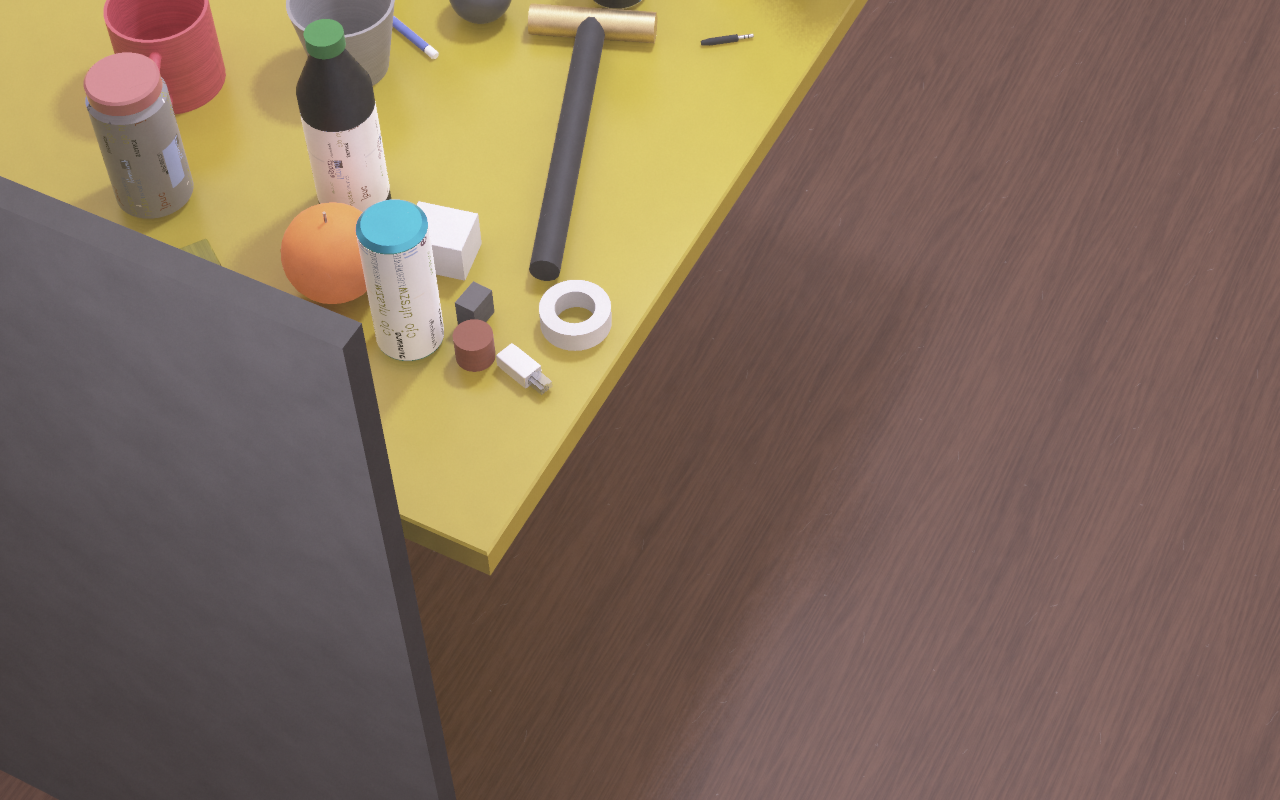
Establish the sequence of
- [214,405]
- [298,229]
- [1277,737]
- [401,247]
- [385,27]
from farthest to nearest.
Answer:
[1277,737], [385,27], [298,229], [401,247], [214,405]

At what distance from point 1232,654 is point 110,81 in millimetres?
1254

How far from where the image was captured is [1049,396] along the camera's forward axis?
236.5 centimetres

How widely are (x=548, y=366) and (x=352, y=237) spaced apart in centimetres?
18.0

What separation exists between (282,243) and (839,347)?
92.9 cm

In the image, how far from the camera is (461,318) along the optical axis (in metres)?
1.64

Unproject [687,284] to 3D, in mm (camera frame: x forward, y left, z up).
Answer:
(2474, -56, 136)

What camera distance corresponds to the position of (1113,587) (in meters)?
2.21

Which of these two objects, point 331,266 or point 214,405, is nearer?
point 214,405

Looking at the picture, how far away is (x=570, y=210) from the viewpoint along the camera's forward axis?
1700mm

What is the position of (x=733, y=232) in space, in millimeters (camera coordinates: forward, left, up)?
(2522, -112, 200)

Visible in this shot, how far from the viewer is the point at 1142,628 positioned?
2182 mm

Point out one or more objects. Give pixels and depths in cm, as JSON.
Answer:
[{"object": "mug", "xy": [175, 55], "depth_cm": 174.7}, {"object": "can", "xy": [400, 279], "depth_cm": 154.8}]

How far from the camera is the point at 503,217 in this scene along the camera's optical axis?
1.72 m

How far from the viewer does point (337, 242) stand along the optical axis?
5.291 ft

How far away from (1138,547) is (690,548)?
476mm

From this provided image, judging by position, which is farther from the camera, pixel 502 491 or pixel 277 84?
pixel 277 84

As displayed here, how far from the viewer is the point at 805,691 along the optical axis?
84.46 inches
